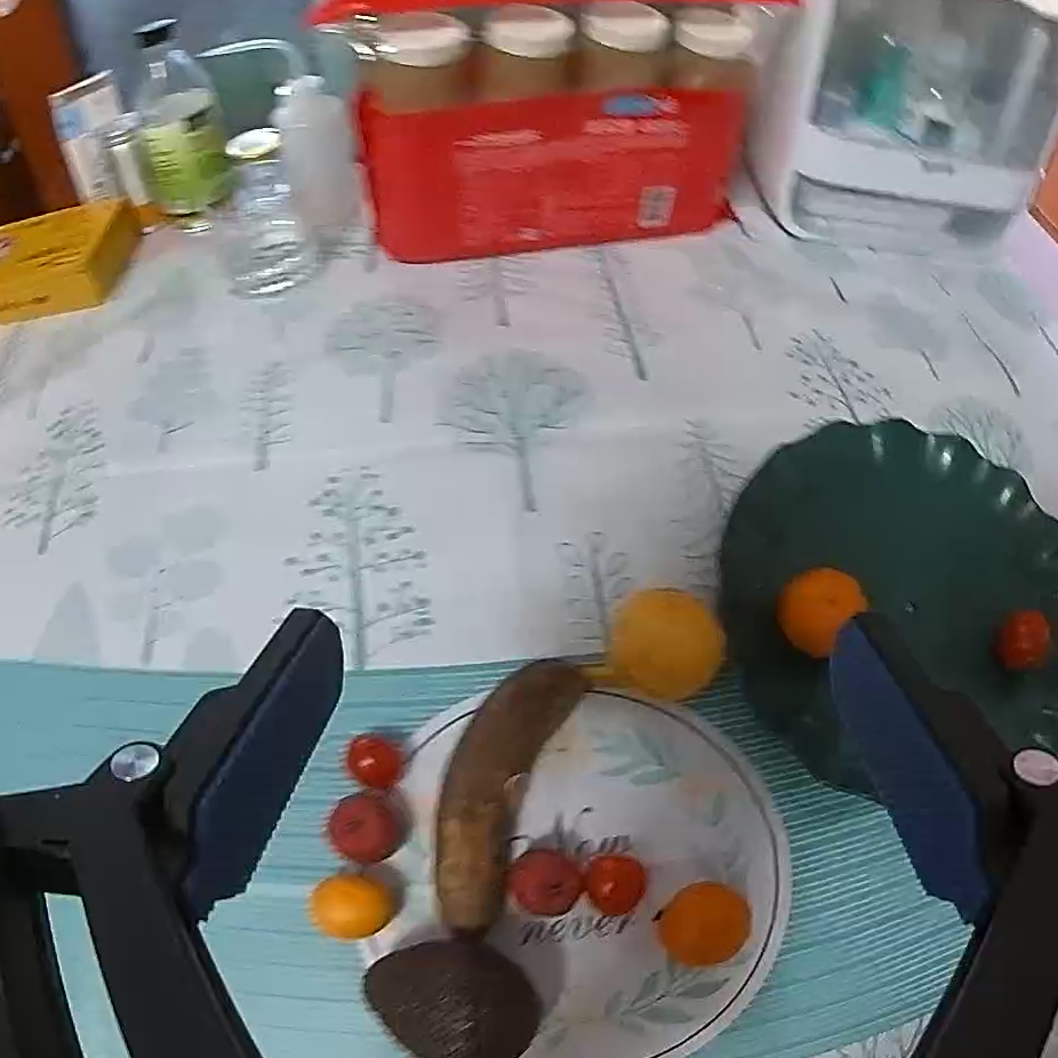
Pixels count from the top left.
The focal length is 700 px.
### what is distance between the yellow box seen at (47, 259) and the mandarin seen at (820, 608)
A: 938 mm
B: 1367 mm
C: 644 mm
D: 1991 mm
C

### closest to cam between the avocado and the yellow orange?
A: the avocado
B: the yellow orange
A

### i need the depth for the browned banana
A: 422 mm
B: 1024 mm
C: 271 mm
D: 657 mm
C

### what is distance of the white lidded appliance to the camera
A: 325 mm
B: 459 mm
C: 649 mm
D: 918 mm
B

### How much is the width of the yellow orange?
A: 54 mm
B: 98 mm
A

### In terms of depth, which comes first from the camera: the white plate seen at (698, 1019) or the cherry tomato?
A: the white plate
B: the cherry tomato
A

